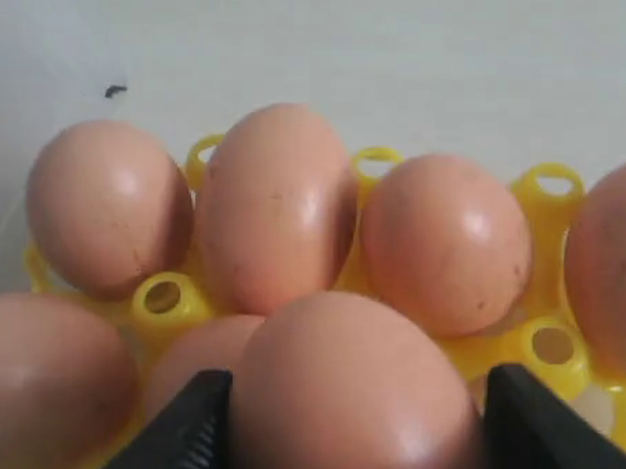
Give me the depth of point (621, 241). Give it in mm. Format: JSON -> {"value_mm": 151}
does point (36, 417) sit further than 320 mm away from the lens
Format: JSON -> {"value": false}
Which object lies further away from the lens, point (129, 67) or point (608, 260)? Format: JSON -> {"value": "point (129, 67)"}
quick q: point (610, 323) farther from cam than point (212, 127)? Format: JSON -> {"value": false}
